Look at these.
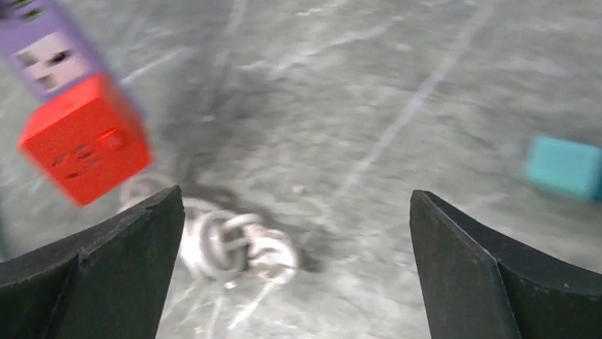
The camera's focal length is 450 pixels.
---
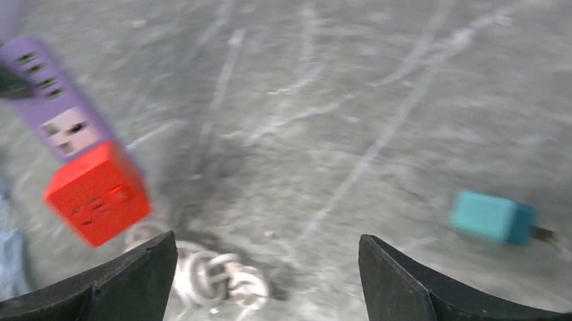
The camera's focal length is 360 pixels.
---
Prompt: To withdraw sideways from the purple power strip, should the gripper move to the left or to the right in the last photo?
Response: Right.

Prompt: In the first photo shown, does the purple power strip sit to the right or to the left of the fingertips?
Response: Left.

